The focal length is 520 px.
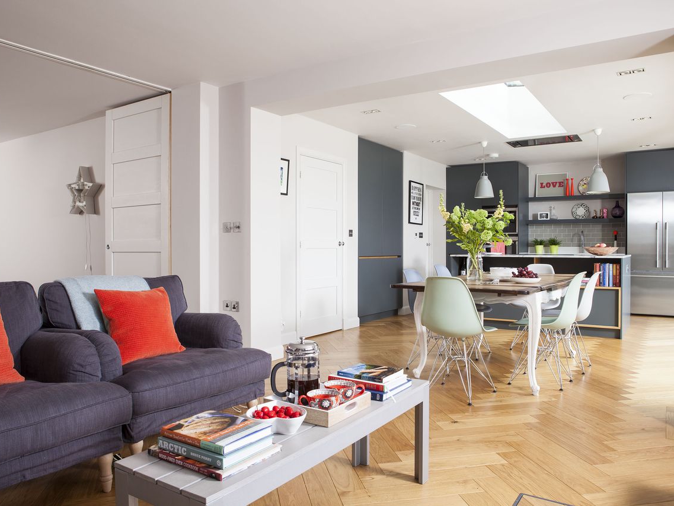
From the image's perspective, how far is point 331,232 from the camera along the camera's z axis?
253 inches

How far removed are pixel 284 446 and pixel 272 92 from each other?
369 cm

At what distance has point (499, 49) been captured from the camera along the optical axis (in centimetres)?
356

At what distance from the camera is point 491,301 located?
4146mm

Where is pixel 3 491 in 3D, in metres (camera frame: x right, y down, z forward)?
(-1.44, 1.03, 2.23)

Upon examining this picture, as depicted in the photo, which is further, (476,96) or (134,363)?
(476,96)

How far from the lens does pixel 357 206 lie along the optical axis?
689 cm

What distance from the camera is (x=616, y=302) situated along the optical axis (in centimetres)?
606

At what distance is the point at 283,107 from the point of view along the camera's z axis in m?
4.79

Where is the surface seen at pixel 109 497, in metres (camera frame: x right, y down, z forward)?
(-0.96, 1.03, 2.18)

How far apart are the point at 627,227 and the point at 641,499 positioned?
706cm

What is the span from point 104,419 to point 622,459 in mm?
2451

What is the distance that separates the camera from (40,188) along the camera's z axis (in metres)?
6.45

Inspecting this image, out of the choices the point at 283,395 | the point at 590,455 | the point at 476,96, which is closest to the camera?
the point at 283,395

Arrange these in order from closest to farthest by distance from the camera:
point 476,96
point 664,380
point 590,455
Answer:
point 590,455, point 664,380, point 476,96

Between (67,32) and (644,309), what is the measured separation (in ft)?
27.5

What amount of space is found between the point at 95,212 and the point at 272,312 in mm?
2653

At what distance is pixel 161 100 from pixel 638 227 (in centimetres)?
726

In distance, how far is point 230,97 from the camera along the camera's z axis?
491cm

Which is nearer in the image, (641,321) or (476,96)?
(476,96)

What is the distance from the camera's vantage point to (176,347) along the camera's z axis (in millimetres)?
2960

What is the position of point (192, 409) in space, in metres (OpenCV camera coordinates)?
(-0.73, 0.79, 2.62)

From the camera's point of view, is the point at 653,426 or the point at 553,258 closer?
the point at 653,426
